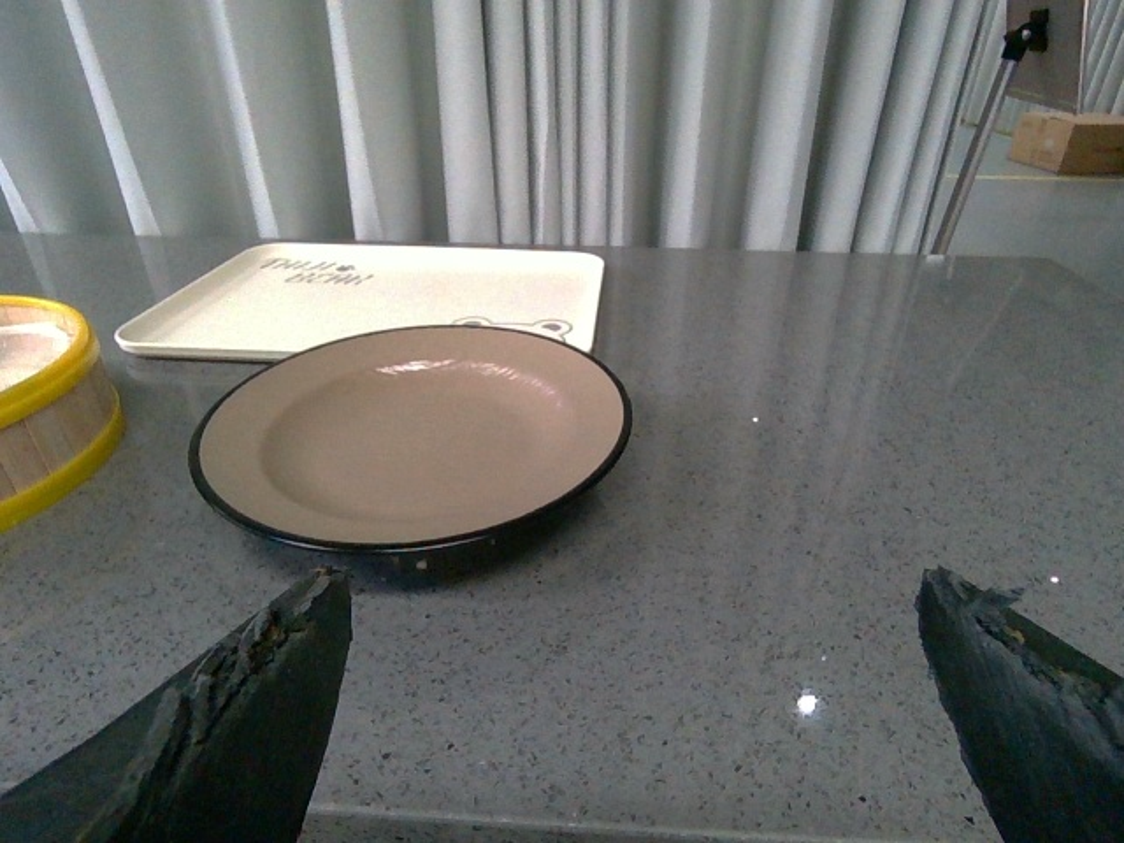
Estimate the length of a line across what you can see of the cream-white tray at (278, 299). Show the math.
Physical size ≈ 38.4 cm
Opposite edges: (162, 301), (598, 301)
Size in the image = 598 − 162 = 436 px
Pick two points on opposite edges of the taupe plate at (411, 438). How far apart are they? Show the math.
Physical size ≈ 21.5 cm
Opposite edges: (192, 468), (629, 410)
Size in the image = √((629 − 192)² + (468 − 410)²) = 441 px
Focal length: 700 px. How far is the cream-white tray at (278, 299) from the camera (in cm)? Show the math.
Depth = focal length × physical size / size in the image = 700 × 38.4 / 436 = 61.7 cm
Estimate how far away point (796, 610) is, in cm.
31.3
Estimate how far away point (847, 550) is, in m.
0.349
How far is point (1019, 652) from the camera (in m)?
0.079
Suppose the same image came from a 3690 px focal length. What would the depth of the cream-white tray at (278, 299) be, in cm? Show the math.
Depth = focal length × physical size / size in the image = 3690 × 38.4 / 436 = 325.0 cm
